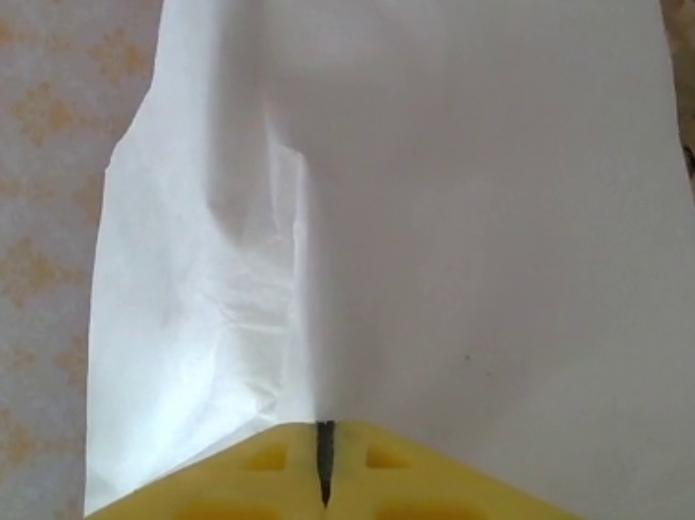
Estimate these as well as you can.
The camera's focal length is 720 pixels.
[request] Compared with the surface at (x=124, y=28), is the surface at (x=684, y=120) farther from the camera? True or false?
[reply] false
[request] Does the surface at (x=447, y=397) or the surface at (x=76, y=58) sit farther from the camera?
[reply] surface at (x=76, y=58)
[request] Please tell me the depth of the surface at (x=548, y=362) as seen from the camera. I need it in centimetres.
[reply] 14.3
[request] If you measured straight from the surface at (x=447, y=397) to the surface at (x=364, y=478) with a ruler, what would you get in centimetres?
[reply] 5.6
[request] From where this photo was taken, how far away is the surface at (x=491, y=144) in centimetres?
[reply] 14.5
